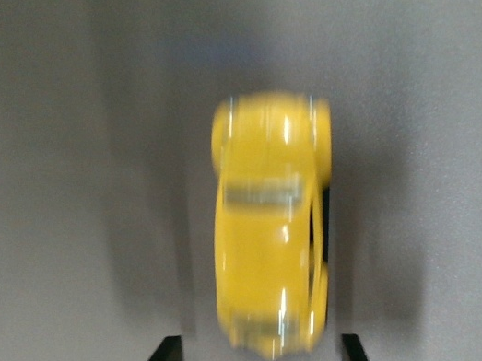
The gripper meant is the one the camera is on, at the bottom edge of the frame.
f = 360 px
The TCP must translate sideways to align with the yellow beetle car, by 0.005 m to the right.
